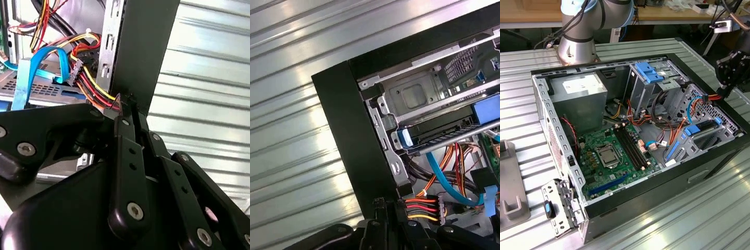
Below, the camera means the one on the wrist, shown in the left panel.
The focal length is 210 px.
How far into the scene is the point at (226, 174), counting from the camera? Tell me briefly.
The point at (226, 174) lies at roughly 0.49 m from the camera.
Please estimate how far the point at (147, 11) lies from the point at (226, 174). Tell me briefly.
The point at (147, 11) and the point at (226, 174) are 0.45 m apart.
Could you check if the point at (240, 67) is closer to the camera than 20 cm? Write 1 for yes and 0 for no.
0
